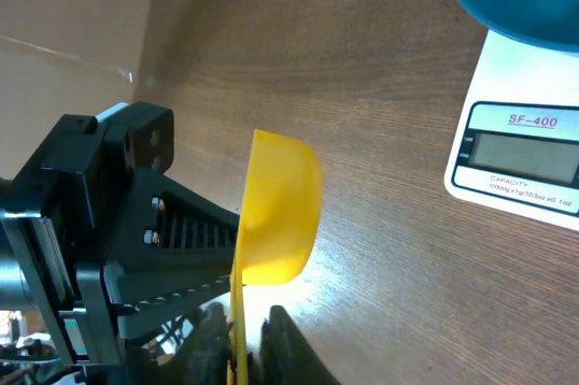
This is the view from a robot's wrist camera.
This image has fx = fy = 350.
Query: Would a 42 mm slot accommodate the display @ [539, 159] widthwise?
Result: yes
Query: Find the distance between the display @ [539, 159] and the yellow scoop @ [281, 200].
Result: It comes to 169 mm.
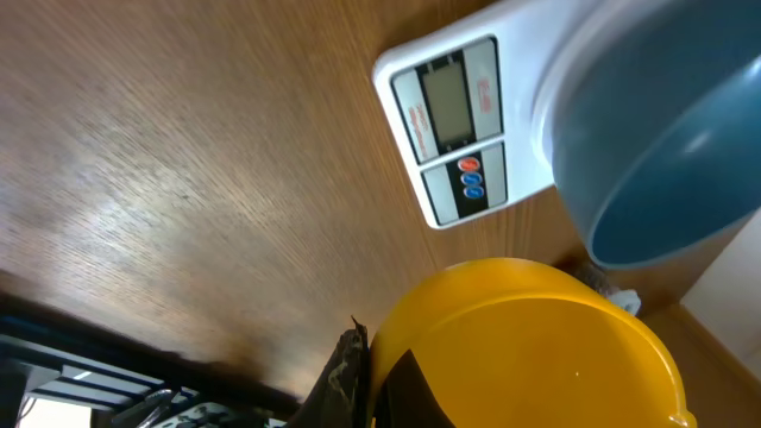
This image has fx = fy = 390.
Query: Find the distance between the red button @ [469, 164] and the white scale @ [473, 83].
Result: It comes to 61 mm.
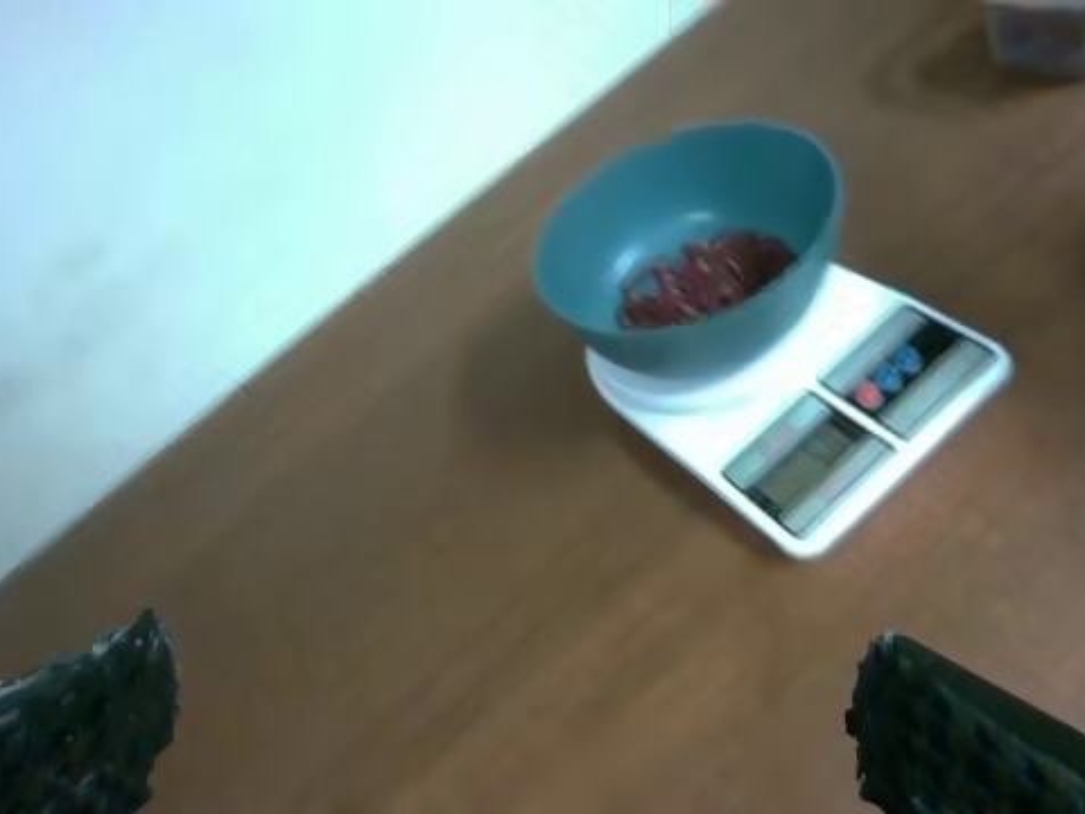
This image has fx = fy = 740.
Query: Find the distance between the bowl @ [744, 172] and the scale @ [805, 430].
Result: It comes to 165 mm.
